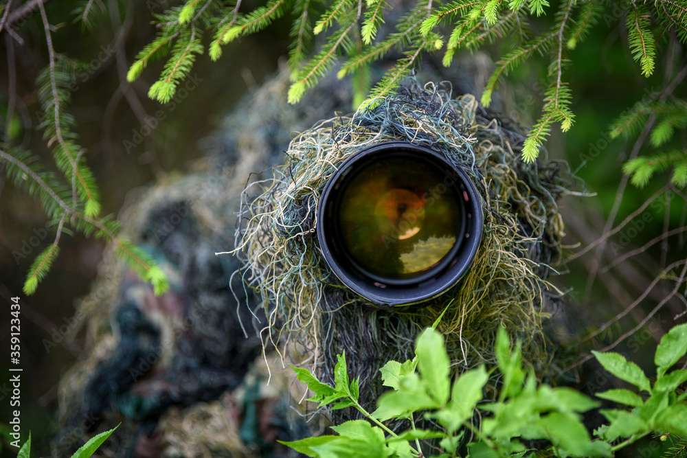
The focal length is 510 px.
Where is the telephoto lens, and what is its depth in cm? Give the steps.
Location: (399, 223)
Edges: (319, 205), (479, 241)
Apparent size = sqrt((479 - 319)**2 + (241 - 205)**2) = 164 px
Physical size ~ 12.0 cm
Depth = focal length * physical size / apparent size = 510 * 12.0 / 164 = 37.3 cm
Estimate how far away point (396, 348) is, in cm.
39.2
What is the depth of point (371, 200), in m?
0.381
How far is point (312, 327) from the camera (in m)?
0.386
